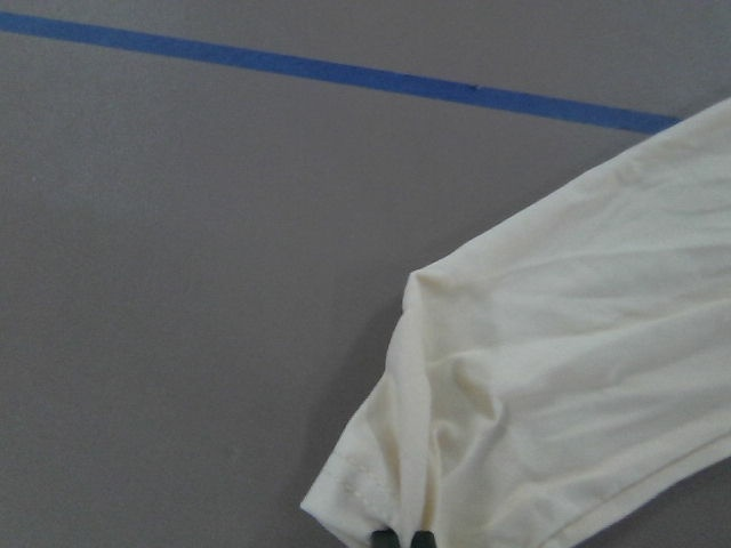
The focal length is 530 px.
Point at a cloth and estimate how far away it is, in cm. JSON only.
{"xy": [552, 388], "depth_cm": 18.9}
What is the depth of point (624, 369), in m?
0.19
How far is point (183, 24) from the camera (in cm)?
24.0
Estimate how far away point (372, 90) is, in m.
0.23
